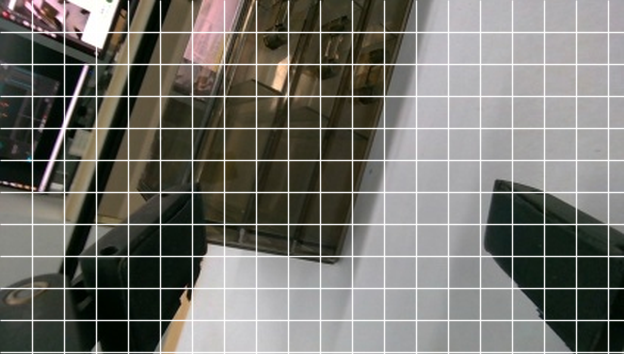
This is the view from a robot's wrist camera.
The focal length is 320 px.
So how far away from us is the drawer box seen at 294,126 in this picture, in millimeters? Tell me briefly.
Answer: 174 mm or so.
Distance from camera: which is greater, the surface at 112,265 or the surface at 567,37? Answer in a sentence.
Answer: The farther one is the surface at 567,37.
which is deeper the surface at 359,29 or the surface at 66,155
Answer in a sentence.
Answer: The surface at 66,155 is the farther one.
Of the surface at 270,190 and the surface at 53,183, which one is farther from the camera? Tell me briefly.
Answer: Looks like the surface at 53,183.
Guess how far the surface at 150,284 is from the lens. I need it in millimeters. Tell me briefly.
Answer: Approximately 66 mm.
